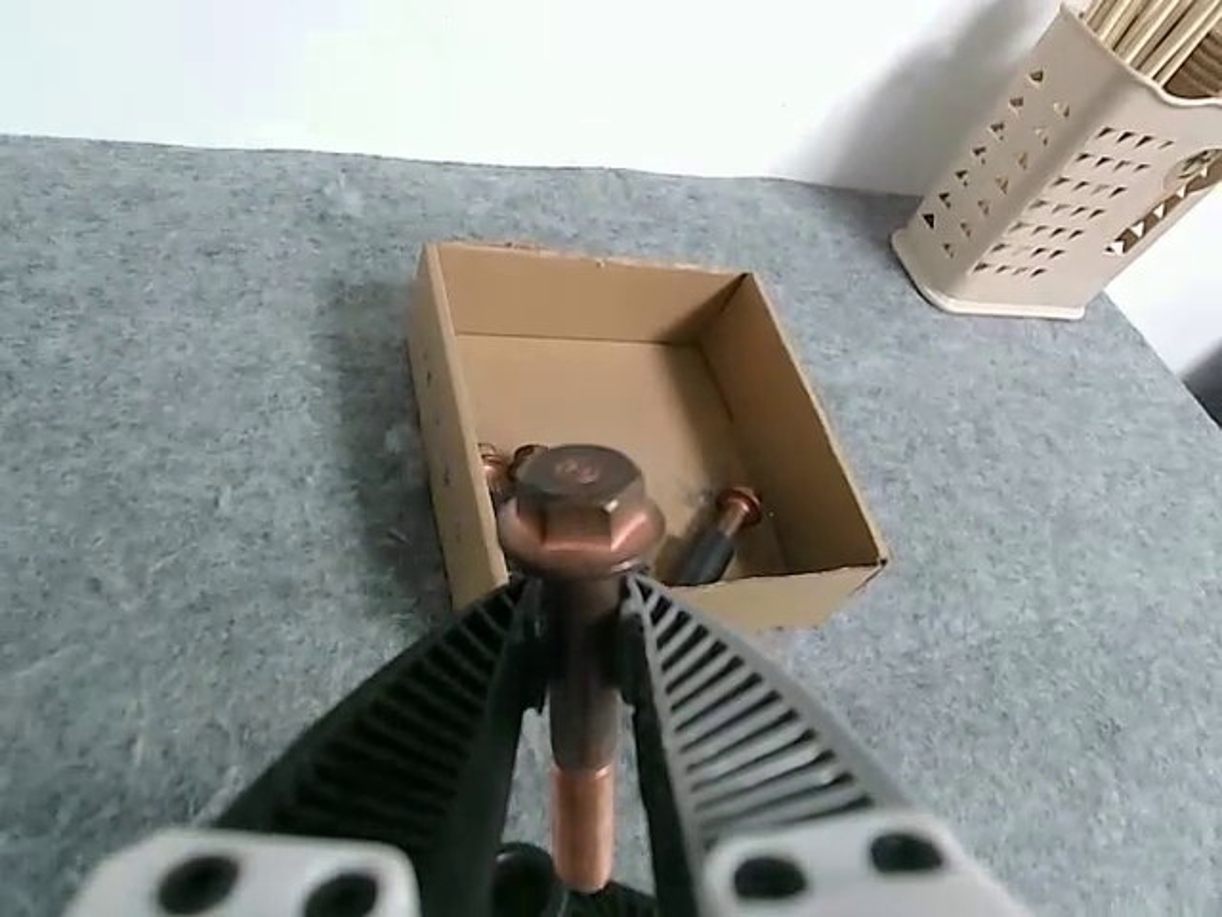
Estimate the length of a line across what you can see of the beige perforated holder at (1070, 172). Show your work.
Physical size ≈ 15.2 cm
Edges: (980, 312), (1149, 82)
Size in the image = sqrt((1149 - 980)^2 + (312 - 82)^2) = 285 px
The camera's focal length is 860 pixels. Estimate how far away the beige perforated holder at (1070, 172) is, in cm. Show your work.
Depth = focal length * physical size / size in the image = 860 * 15.2 / 285 = 45.9 cm
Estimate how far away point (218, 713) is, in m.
0.257
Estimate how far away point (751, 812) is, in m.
0.082
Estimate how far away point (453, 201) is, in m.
0.436
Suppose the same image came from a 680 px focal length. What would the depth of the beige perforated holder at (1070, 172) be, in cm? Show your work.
Depth = focal length * physical size / size in the image = 680 * 15.2 / 285 = 36.3 cm
